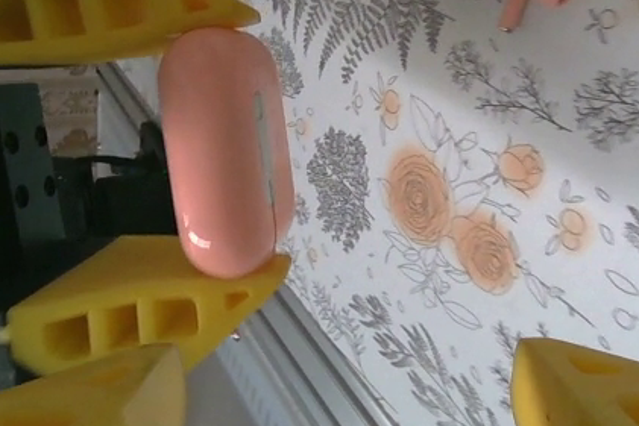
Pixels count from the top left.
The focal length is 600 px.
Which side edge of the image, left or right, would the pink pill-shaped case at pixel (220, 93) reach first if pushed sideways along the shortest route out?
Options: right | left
left
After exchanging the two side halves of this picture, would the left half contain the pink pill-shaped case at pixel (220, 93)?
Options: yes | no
no
